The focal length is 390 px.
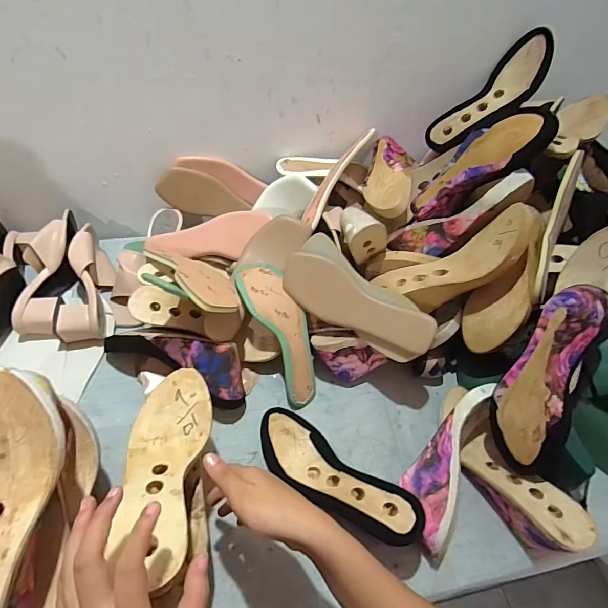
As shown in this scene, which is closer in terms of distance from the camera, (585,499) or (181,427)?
(181,427)

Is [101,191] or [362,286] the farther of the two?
[101,191]

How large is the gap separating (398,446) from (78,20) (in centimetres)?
73.6

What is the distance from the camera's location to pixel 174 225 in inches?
28.79

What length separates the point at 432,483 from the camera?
0.485 metres

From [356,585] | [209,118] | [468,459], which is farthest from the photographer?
[209,118]

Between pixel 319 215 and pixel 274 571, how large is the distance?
1.645 ft

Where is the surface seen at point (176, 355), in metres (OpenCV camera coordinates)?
(-0.187, 0.075, 0.570)

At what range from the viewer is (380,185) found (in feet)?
2.166

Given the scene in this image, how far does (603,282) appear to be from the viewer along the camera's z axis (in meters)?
0.522

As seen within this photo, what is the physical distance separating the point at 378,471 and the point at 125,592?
38.0 centimetres

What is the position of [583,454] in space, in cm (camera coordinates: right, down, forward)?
(35.2, 18.9, 49.1)

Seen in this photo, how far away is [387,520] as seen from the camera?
0.438 meters

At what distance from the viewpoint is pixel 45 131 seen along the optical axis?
62.8 centimetres

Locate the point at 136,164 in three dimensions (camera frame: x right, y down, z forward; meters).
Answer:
(-0.297, -0.247, 0.691)

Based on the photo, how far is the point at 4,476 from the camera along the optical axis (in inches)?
12.77

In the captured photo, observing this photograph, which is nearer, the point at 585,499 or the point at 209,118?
the point at 585,499

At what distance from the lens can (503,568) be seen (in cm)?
47.3

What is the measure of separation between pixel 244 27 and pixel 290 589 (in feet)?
2.473

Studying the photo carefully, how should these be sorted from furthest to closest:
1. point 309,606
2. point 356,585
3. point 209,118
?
point 209,118
point 309,606
point 356,585

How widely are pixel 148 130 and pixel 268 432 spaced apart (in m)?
0.528

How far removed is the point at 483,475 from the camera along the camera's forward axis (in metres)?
0.511

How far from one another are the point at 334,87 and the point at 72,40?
392 mm
